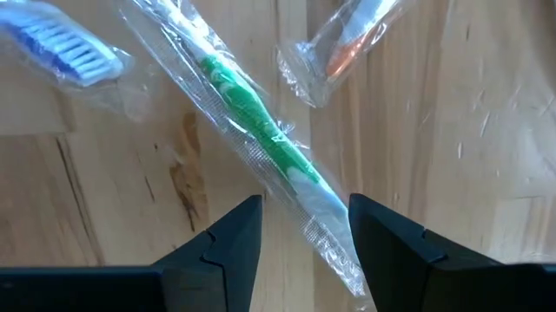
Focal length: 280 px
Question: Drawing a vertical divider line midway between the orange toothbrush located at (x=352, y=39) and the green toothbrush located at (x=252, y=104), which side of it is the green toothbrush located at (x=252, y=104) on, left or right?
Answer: Left.

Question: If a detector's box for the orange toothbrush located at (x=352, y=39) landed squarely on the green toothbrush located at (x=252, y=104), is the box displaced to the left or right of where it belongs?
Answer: Left.

